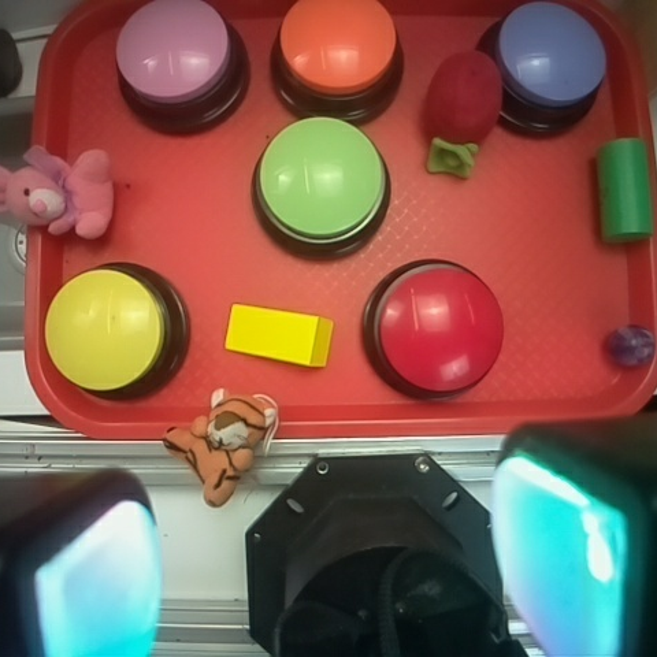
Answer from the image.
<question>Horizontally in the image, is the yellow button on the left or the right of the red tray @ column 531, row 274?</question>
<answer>Left.</answer>
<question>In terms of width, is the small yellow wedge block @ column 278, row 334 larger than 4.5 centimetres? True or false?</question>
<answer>False.</answer>
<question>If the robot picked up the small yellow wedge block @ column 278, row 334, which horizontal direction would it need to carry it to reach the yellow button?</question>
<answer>Left.</answer>
